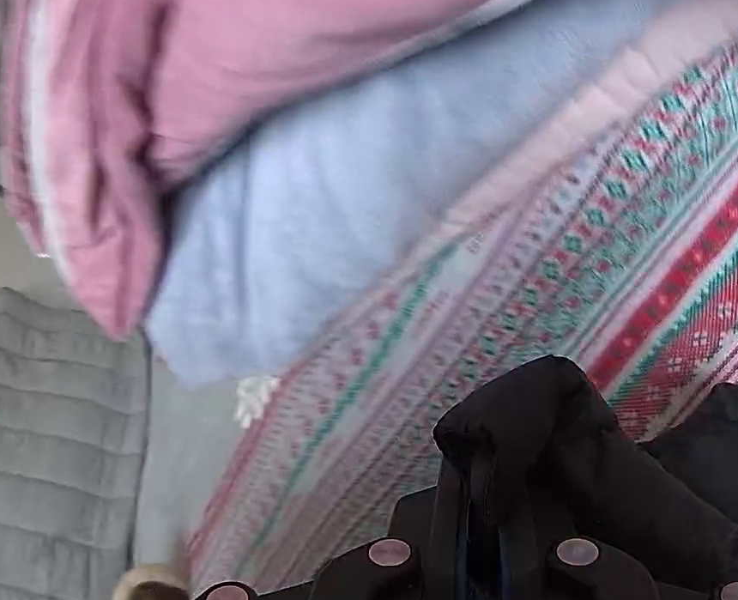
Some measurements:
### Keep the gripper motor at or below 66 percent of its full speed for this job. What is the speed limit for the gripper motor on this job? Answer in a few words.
66 percent of full speed

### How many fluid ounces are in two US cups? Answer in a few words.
16 fluid ounces

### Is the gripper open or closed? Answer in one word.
Closed

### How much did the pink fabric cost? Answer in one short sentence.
The photo can't show what the pink fabric cost.

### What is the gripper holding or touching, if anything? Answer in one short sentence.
It doesn't appear to be holding anything, though its black fingers are in front of the striped, patterned cloth.

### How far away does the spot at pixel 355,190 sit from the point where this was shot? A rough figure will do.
30 centimeters

